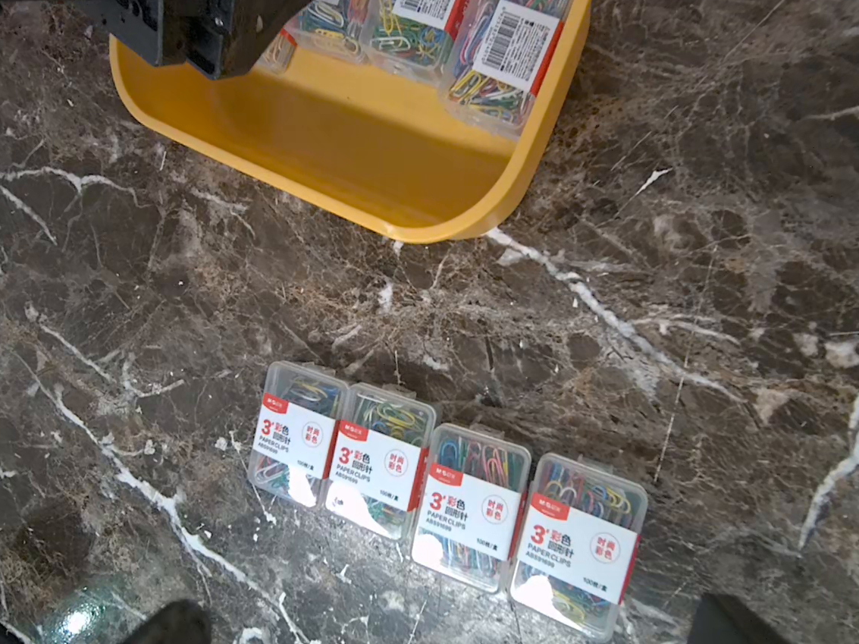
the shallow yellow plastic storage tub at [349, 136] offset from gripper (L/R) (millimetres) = left: 62
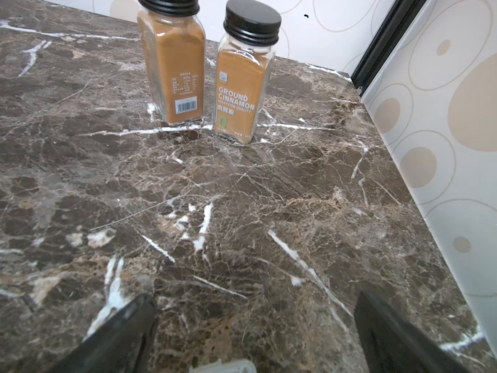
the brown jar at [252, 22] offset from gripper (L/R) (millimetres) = left: 5
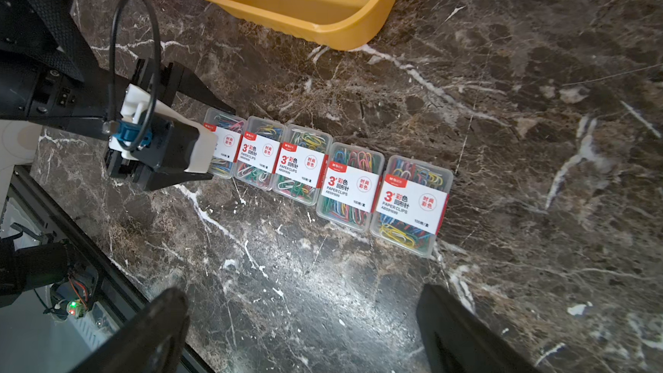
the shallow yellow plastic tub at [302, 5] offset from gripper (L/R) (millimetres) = left: 3
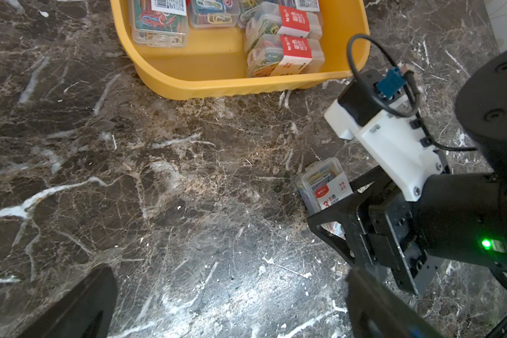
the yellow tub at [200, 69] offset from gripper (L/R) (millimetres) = left: 29
